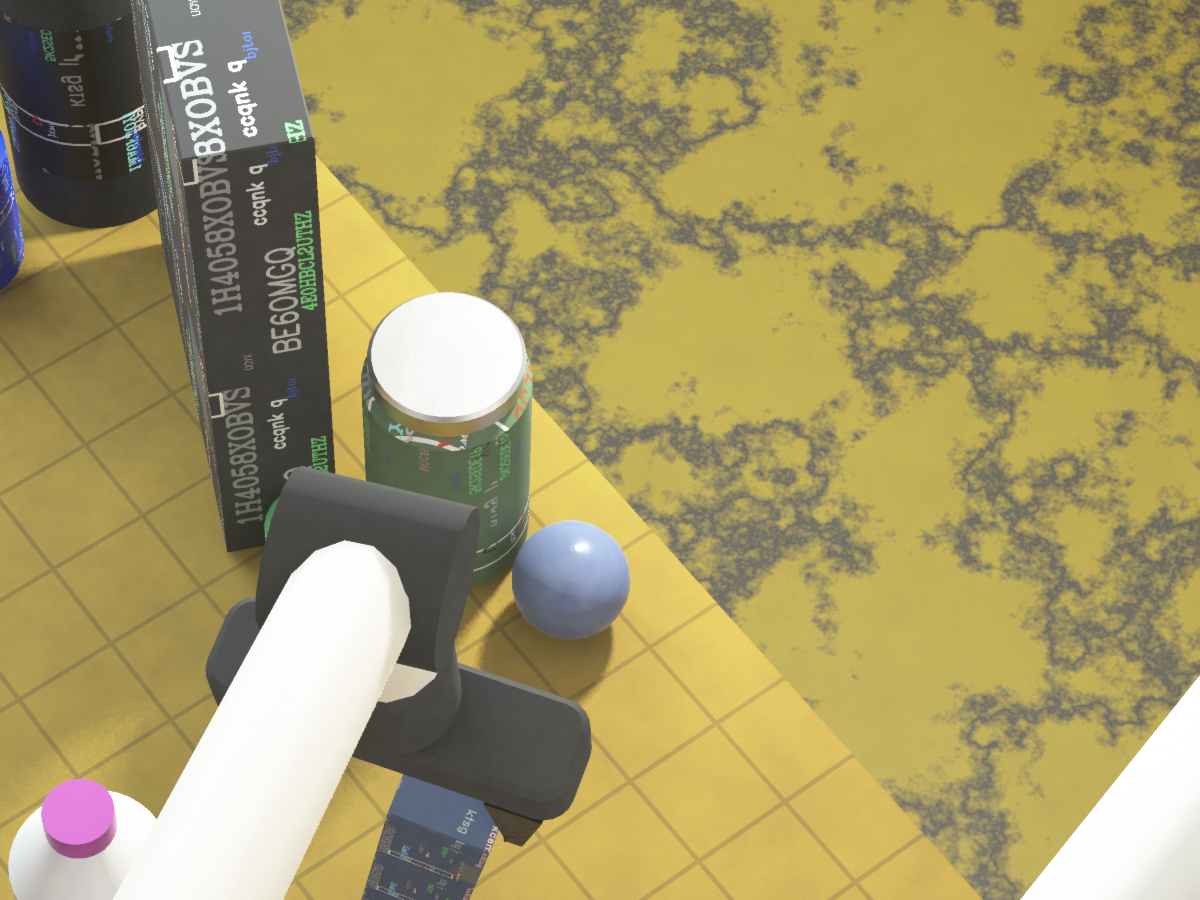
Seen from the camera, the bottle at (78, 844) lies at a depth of 1.3 meters.
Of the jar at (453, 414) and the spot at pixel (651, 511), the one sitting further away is the spot at pixel (651, 511).
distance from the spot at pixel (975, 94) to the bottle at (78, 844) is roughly 1.5 meters
